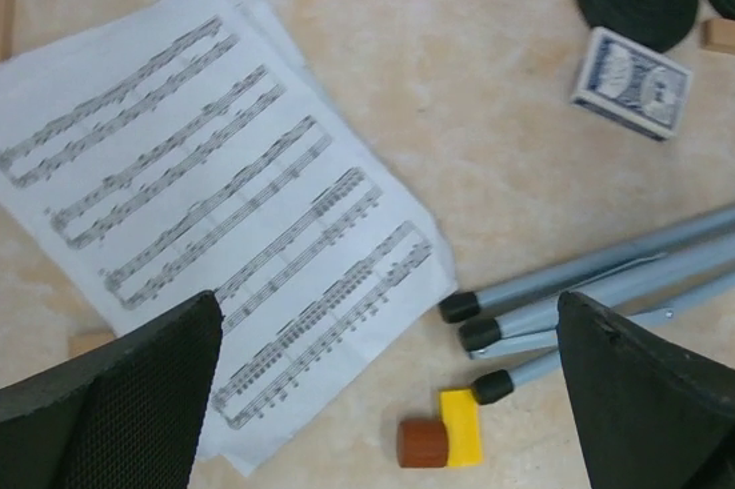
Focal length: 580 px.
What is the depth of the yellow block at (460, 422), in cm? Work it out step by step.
Real size ≈ 5.0 cm
Opposite edges: (457, 389), (464, 465)
Size in the image = √((464 − 457)² + (465 − 389)²) = 76 px
Depth = focal length × real size / size in the image = 580 × 5.0 / 76 = 38.2 cm
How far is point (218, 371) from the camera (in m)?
0.38
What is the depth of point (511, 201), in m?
0.44
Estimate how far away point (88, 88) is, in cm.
39.8
